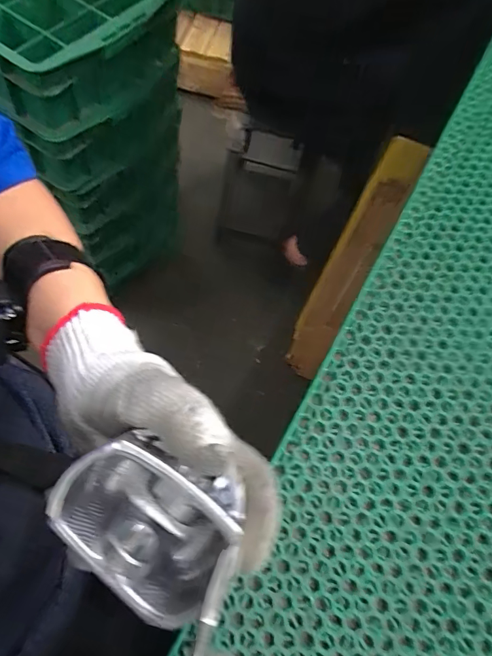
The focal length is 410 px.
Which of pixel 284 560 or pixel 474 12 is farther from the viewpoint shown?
pixel 474 12

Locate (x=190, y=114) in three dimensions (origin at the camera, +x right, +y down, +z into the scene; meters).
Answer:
(-0.190, -0.613, 1.430)

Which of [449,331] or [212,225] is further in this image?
[212,225]

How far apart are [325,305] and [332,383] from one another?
2.284 ft

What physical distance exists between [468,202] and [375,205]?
441 mm

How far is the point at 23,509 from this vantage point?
28.0 cm

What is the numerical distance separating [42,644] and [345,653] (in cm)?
26.6

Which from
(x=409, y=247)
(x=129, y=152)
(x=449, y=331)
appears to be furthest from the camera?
(x=129, y=152)

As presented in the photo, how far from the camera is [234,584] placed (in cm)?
23.1

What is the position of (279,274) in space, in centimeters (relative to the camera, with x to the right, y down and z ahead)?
(7.8, -11.5, 119.1)

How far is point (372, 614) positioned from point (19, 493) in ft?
0.862

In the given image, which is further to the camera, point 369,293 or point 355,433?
point 369,293

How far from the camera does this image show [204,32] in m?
1.407

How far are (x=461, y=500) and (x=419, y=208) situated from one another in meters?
0.253

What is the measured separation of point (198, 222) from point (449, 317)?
1.042m

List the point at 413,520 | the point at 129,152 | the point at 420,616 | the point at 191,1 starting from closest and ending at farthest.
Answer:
the point at 420,616, the point at 413,520, the point at 129,152, the point at 191,1

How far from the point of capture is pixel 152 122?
835 millimetres

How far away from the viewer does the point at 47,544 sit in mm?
288

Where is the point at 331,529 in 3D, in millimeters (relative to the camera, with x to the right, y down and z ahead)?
(55, 136, 259)

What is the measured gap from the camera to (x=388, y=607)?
23.9cm

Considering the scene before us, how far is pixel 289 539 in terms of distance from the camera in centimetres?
25.0

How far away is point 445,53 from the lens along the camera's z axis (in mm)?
807

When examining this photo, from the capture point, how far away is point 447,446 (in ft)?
0.992
